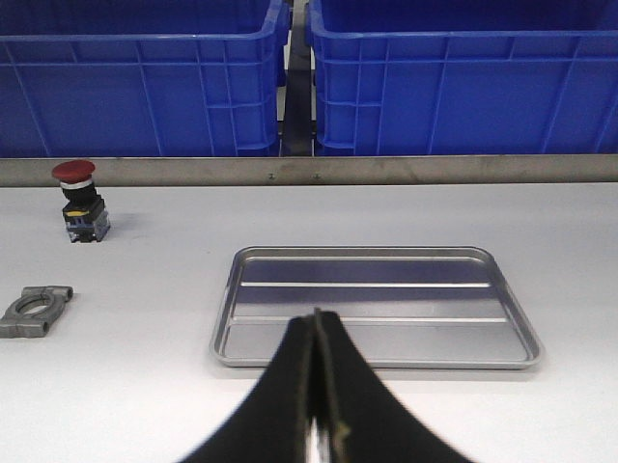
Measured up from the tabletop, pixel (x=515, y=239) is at 0 mm.
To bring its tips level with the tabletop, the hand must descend 176 mm.
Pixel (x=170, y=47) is 166 mm above the tabletop.
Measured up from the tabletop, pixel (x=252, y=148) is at 43 mm.
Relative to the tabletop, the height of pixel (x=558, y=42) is 167 mm.
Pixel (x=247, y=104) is 100 mm above the tabletop.
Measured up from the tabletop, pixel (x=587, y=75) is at 130 mm.
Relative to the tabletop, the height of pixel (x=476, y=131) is 64 mm.
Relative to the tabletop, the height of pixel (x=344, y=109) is 92 mm.
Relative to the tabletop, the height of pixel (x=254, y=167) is 20 mm.
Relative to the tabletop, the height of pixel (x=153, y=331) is 0 mm.
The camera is 262 mm above the tabletop.
